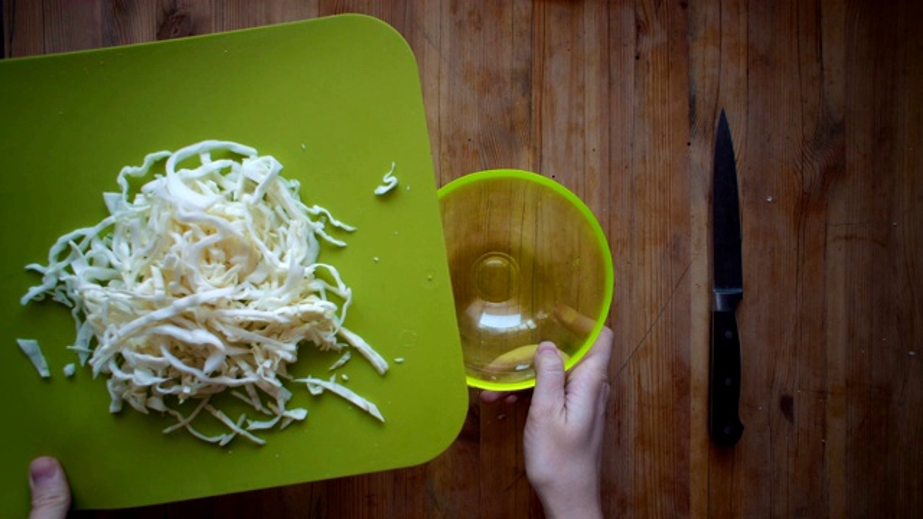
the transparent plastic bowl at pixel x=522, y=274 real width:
183 mm
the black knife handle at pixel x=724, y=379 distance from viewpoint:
618 mm
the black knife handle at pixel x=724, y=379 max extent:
113 mm
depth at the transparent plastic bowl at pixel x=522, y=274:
633 mm
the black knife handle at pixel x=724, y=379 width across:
25 mm
